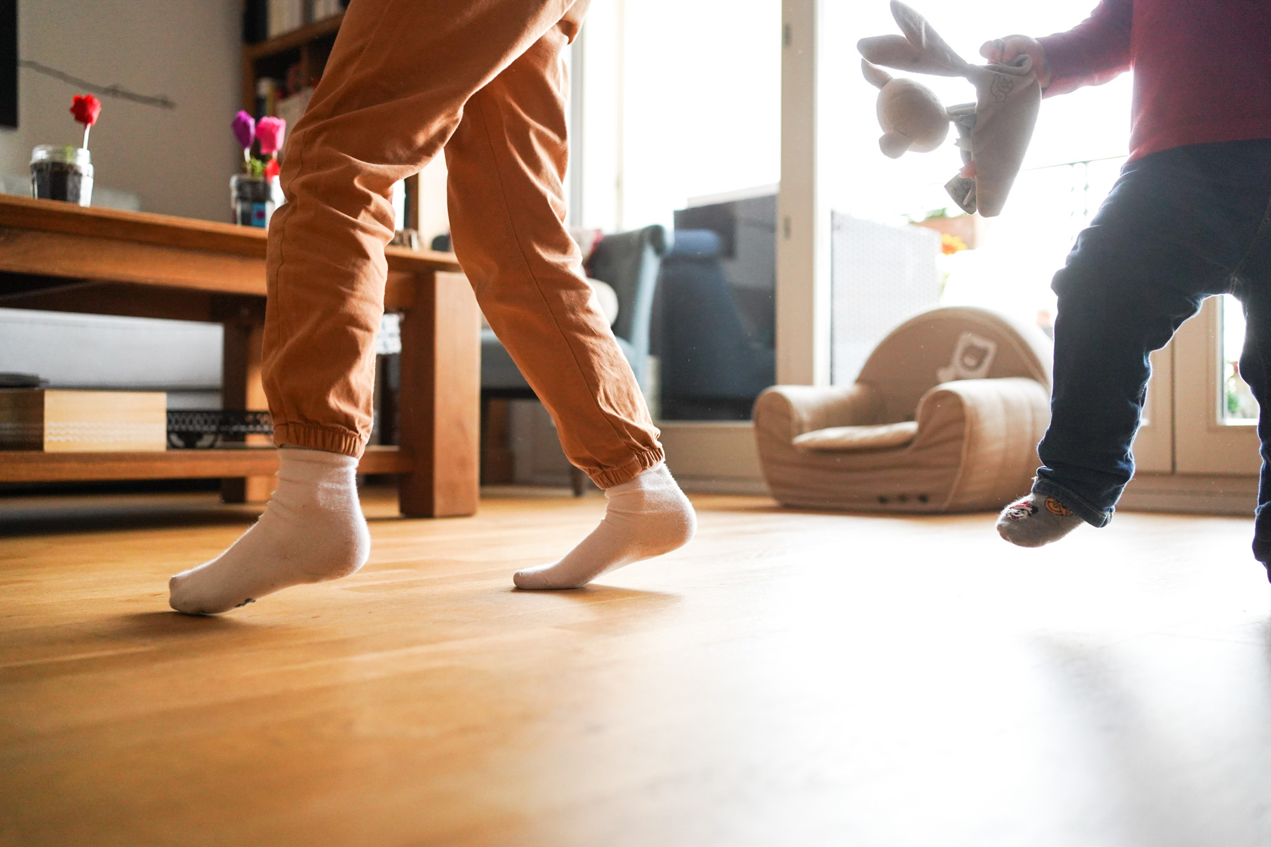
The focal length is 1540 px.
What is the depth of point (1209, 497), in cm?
269.2
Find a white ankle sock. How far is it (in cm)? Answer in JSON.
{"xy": [285, 537], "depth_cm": 133.7}
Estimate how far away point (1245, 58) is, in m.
1.435
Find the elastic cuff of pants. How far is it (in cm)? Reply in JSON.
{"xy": [318, 439], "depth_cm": 132.5}
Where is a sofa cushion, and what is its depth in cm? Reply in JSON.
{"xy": [856, 438], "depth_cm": 268.2}
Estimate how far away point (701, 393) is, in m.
3.572
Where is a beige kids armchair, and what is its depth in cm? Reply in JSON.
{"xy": [915, 421], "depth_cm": 272.7}
